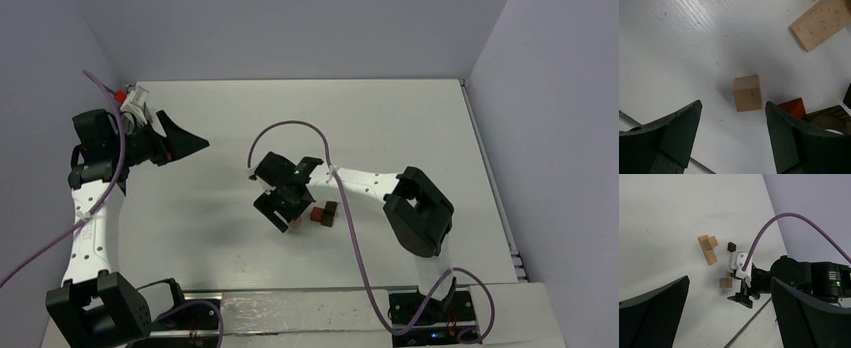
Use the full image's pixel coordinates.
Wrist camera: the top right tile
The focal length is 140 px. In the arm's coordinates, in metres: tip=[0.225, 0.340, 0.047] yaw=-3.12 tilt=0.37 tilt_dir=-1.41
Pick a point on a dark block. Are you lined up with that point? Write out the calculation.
Dark block: pixel (830, 118)
Where the gripper would land: (733, 100)
Offset right in the image: about 0.123 m
Offset up in the image: about -0.036 m
Image right, in the arm's axes = (cos(yaw), sin(yaw)) = (cos(-3.12), sin(-3.12)) = (-1.000, -0.022)
Image up, in the arm's axes = (-sin(yaw), cos(yaw)) = (0.022, -1.000)
Move = offset right * image right + offset up * image up = 0.123 * (-1.000, -0.022) + (-0.036) * (0.022, -1.000) = (-0.124, 0.033) m
New position = tip + move = (0.225, 0.340) + (-0.124, 0.033) = (0.101, 0.373) m
Length of the move = sqrt((-0.124)^2 + 0.033^2) = 0.128 m
Lined up (within 0.02 m)? 0.128 >= 0.02, so no
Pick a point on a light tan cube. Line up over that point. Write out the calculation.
Light tan cube: pixel (747, 93)
Where the gripper would land: (733, 100)
Offset right in the image: about 0.015 m
Offset up in the image: about 0.010 m
Image right, in the arm's axes = (cos(yaw), sin(yaw)) = (cos(-3.12), sin(-3.12)) = (-1.000, -0.022)
Image up, in the arm's axes = (-sin(yaw), cos(yaw)) = (0.022, -1.000)
Move = offset right * image right + offset up * image up = 0.015 * (-1.000, -0.022) + 0.010 * (0.022, -1.000) = (-0.015, -0.010) m
New position = tip + move = (0.225, 0.340) + (-0.015, -0.010) = (0.210, 0.330) m
Length of the move = sqrt((-0.015)^2 + (-0.010)^2) = 0.018 m
Lined up before moving (within 0.02 m)? 0.018 < 0.02, so yes
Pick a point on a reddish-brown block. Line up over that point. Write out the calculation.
Reddish-brown block: pixel (793, 108)
Where the gripper would land: (733, 100)
Offset right in the image: about 0.074 m
Offset up in the image: about -0.023 m
Image right, in the arm's axes = (cos(yaw), sin(yaw)) = (cos(-3.12), sin(-3.12)) = (-1.000, -0.022)
Image up, in the arm's axes = (-sin(yaw), cos(yaw)) = (0.022, -1.000)
Move = offset right * image right + offset up * image up = 0.074 * (-1.000, -0.022) + (-0.023) * (0.022, -1.000) = (-0.075, 0.021) m
New position = tip + move = (0.225, 0.340) + (-0.075, 0.021) = (0.150, 0.361) m
Length of the move = sqrt((-0.075)^2 + 0.021^2) = 0.078 m
Lined up before moving (within 0.02 m)? 0.078 >= 0.02, so no
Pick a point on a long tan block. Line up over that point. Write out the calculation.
Long tan block: pixel (820, 24)
Where the gripper would land: (733, 100)
Offset right in the image: about 0.079 m
Offset up in the image: about 0.075 m
Image right, in the arm's axes = (cos(yaw), sin(yaw)) = (cos(-3.12), sin(-3.12)) = (-1.000, -0.022)
Image up, in the arm's axes = (-sin(yaw), cos(yaw)) = (0.022, -1.000)
Move = offset right * image right + offset up * image up = 0.079 * (-1.000, -0.022) + 0.075 * (0.022, -1.000) = (-0.077, -0.077) m
New position = tip + move = (0.225, 0.340) + (-0.077, -0.077) = (0.148, 0.263) m
Length of the move = sqrt((-0.077)^2 + (-0.077)^2) = 0.109 m
Lined up before moving (within 0.02 m)? 0.109 >= 0.02, so no
